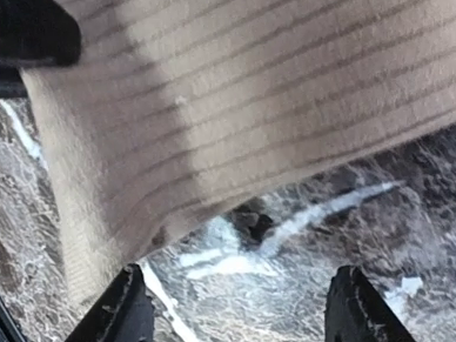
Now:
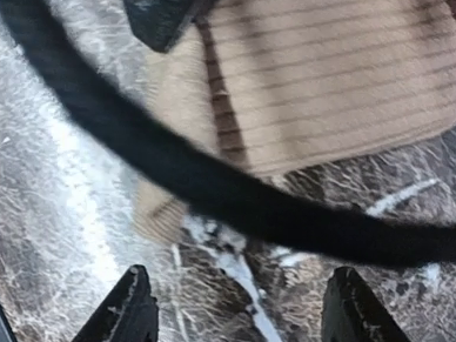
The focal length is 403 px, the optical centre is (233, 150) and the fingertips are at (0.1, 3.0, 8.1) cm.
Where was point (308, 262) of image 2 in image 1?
[216, 278]
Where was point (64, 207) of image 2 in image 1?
[9, 210]
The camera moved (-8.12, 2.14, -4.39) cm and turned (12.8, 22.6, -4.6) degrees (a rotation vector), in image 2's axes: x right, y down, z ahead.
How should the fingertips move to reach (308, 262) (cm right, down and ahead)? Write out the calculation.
Match in image 1: (216, 278)
Lens distortion: small
Without the rotation = (216, 278) rotated by (-12.8, -22.6, 4.6) degrees = (14, 401)
Shift in x = 14 - 308 = -294 px
Pixels from centre = 14 - 233 = -219 px
Depth = (focal length · move right - pixels from centre · move ahead) / shift = (403 · (-8.12) - (-219) · (-4.39)) / (-294) = (-3272.36 - 961.41) / (-294) = -4233.77 / (-294) = 14.4 cm
Right of the camera ≈ 2.8 cm
Down from the camera ≈ 4.2 cm
From the fingertips = (right, down, depth) - fingertips = (2.8, 4.2, 14.4) - (0.1, 3.0, 8.1) = (2.7, 1.2, 6.3) cm
Would the fingertips close on that exact spot? no
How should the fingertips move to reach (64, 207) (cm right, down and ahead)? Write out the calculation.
Match in image 1: (9, 210)
Lens distortion: too large to triangulate
Depth ≈ 13.6 cm
Right of the camera ≈ -6.1 cm
Down from the camera ≈ 2.1 cm
From the fingertips = (right, down, depth) - fingertips = (-6.1, 2.1, 13.6) - (0.1, 3.0, 8.1) = (-6.2, -0.9, 5.5) cm
Would the fingertips close on that exact spot? no
